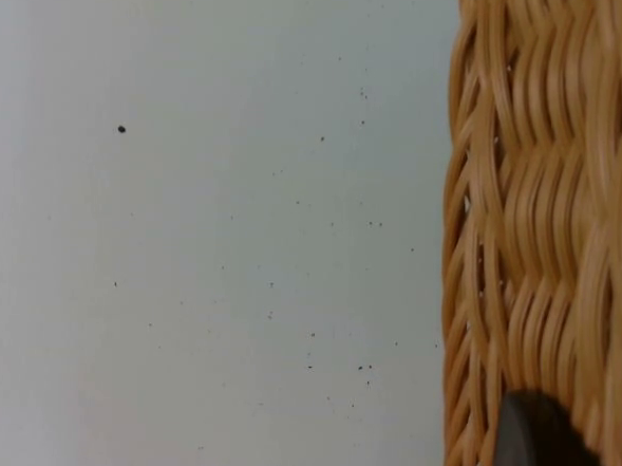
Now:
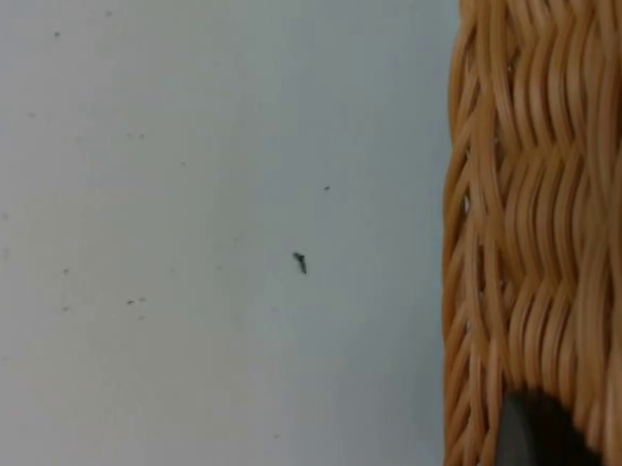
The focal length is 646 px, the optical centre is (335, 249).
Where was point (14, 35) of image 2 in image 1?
[287, 138]
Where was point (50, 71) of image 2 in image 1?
[311, 169]
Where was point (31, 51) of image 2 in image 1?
[298, 151]
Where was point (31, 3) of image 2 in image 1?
[303, 112]
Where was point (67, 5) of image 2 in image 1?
[330, 115]
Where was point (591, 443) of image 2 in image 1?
on the gripper
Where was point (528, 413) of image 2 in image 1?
on the gripper
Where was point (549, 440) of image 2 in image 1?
on the gripper
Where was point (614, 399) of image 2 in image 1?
on the gripper
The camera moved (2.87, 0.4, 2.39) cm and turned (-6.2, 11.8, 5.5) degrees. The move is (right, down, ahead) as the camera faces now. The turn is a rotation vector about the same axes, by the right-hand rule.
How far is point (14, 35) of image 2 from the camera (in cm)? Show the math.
In image 1: (287, 138)
Lens distortion: small
With the camera's turn undone = (287, 138) rotated by (6.2, -11.8, -5.5) degrees = (131, 70)
Shift in x = 131 - 14 = 117 px
Pixels from centre = 131 - 335 = -204 px
Depth = (focal length * move right - pixels from centre * move ahead) / shift = (646 * 2.87 - (-204) * 2.39) / 117 = (1854.02 - (-487.56)) / 117 = 2341.58 / 117 = 20.0 cm
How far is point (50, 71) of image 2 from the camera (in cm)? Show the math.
In image 1: (311, 169)
Lens distortion: small
With the camera's turn undone = (311, 169) rotated by (6.2, -11.8, -5.5) degrees = (161, 102)
Shift in x = 161 - 50 = 111 px
Pixels from centre = 161 - 335 = -174 px
Depth = (focal length * move right - pixels from centre * move ahead) / shift = (646 * 2.87 - (-174) * 2.39) / 111 = (1854.02 - (-415.86)) / 111 = 2269.88 / 111 = 20.4 cm
